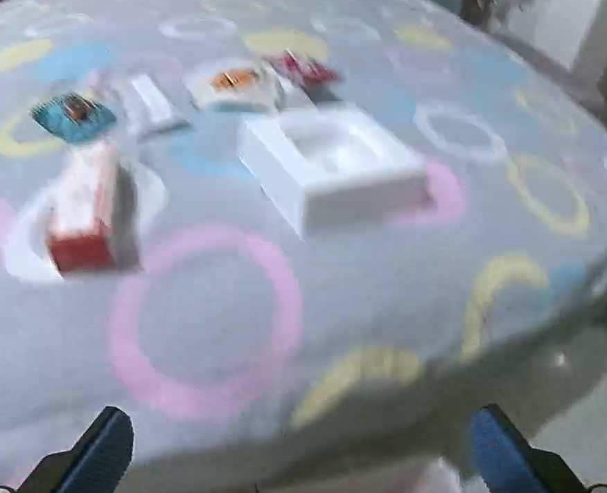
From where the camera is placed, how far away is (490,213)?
1.003ft

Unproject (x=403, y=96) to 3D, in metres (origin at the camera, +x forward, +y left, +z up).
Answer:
(0.432, -0.107, 0.163)

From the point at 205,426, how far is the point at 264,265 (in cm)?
9.2

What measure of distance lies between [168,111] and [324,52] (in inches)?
10.03

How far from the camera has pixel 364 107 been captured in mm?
395

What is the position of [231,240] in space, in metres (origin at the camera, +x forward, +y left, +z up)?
(0.238, 0.040, 0.004)

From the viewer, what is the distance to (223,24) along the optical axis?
0.53 meters

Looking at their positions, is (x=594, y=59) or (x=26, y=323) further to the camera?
(x=594, y=59)

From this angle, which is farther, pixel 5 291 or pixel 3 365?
pixel 5 291

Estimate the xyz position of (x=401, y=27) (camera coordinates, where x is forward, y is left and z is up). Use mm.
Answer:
(646, -165, 377)

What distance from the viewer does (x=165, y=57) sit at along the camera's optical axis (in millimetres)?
425

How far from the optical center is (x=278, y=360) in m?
0.20

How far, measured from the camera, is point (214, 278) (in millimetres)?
218

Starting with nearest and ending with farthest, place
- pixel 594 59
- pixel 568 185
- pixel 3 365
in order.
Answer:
pixel 3 365 → pixel 568 185 → pixel 594 59

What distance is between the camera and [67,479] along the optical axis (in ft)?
0.22

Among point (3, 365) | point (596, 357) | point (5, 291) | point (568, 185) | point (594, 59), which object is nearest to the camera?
point (3, 365)

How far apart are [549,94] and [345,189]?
54.6 centimetres

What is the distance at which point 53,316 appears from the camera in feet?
0.61

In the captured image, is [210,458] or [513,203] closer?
[210,458]

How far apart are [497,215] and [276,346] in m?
0.21

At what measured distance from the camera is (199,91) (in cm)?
37.4

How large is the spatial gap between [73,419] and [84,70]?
0.38m

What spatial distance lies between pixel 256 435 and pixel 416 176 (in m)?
0.18
